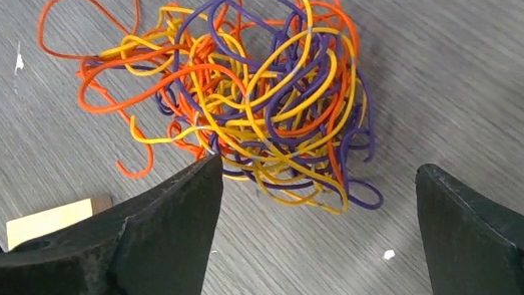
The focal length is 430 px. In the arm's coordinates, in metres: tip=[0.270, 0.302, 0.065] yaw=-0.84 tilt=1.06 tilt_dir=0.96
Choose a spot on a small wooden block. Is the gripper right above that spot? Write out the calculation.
Small wooden block: pixel (32, 226)
Going straight down, the gripper lands at: (362, 171)
Gap right in the image: about -0.201 m
Gap up in the image: about -0.033 m
Image right, in the arm's axes = (cos(yaw), sin(yaw)) = (cos(-0.84), sin(-0.84)) = (0.667, -0.745)
Image up, in the arm's axes = (-sin(yaw), cos(yaw)) = (0.745, 0.667)
Move = gap right * image right + gap up * image up = -0.201 * (0.667, -0.745) + (-0.033) * (0.745, 0.667) = (-0.159, 0.128) m
New position = tip + move = (0.270, 0.302) + (-0.159, 0.128) = (0.111, 0.430) m
Distance to move = sqrt((-0.159)^2 + 0.128^2) = 0.204 m
Lined up (within 0.02 m)? 0.204 >= 0.02, so no
